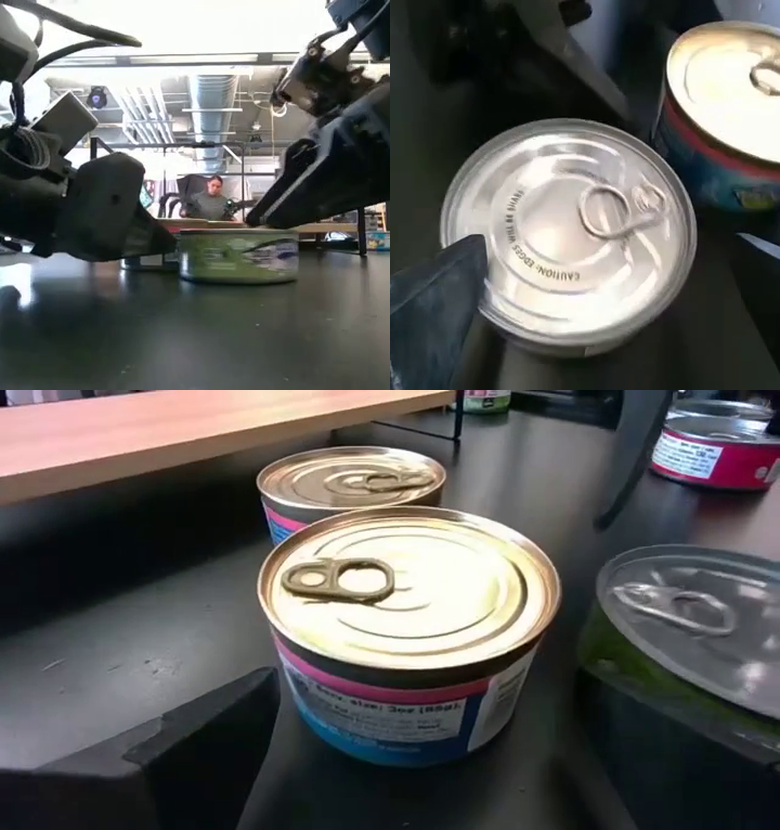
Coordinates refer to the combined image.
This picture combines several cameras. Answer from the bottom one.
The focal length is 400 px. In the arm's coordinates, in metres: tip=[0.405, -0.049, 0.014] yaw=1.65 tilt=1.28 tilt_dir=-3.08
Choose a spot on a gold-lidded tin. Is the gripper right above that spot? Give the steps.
Gold-lidded tin: pixel (408, 623)
Going straight down, the gripper lands at: (429, 682)
Offset right in the image ≈ -0.008 m
Offset up in the image ≈ -0.002 m
Image right, in the arm's axes = (cos(yaw), sin(yaw)) = (cos(1.65), sin(1.65)) = (-0.079, 0.997)
Image up, in the arm's axes = (-sin(yaw), cos(yaw)) = (-0.997, -0.079)
Move = offset right * image right + offset up * image up = -0.008 * (-0.079, 0.997) + (-0.002) * (-0.997, -0.079) = (0.003, -0.008) m
Goal = tip + move = (0.405, -0.049) + (0.003, -0.008) = (0.408, -0.057) m
Length of the move = sqrt(0.003^2 + (-0.008)^2) = 0.009 m
Lined up (within 0.02 m)? 0.009 < 0.02, so yes
